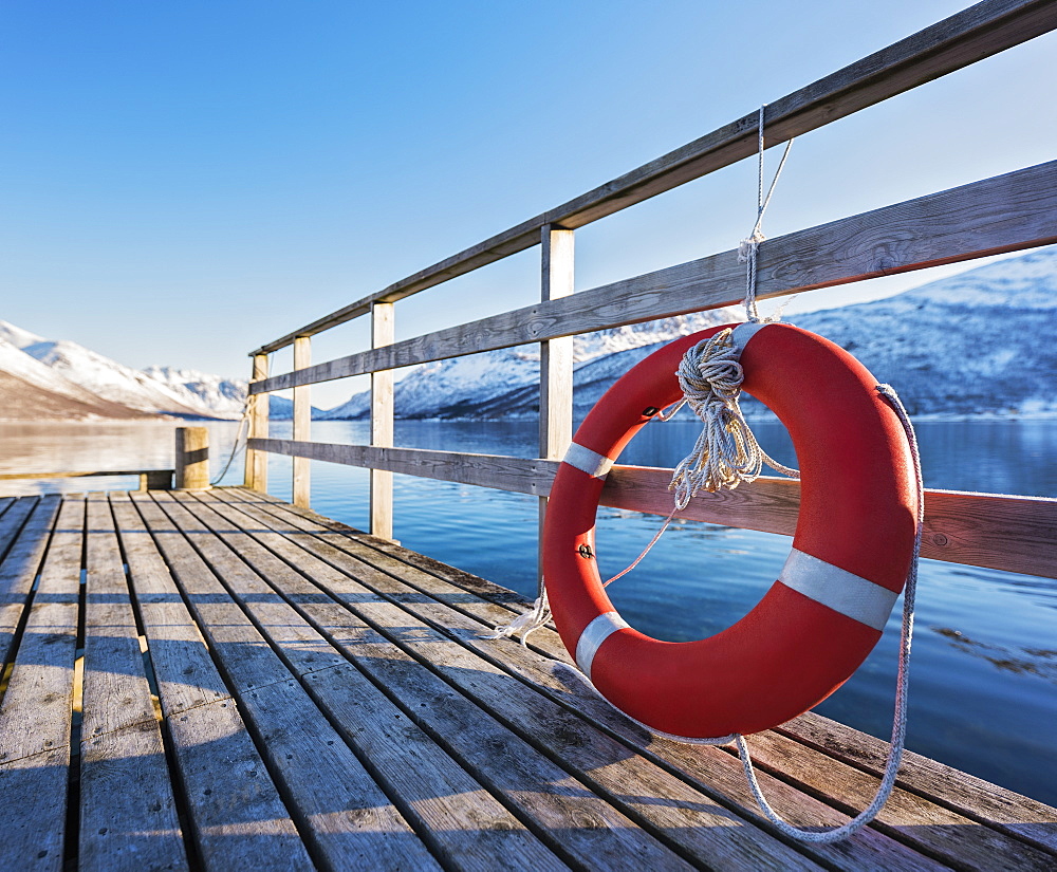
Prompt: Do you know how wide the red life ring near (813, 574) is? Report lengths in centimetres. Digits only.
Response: 69.5

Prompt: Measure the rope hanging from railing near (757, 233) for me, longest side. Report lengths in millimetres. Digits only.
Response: 477

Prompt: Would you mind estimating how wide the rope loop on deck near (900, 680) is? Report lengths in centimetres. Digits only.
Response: 26.9

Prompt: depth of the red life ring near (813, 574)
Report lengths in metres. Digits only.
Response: 0.995

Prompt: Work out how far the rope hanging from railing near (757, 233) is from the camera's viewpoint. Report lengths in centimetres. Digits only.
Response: 139.2

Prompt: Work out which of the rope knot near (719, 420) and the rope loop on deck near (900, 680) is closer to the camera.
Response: rope loop on deck

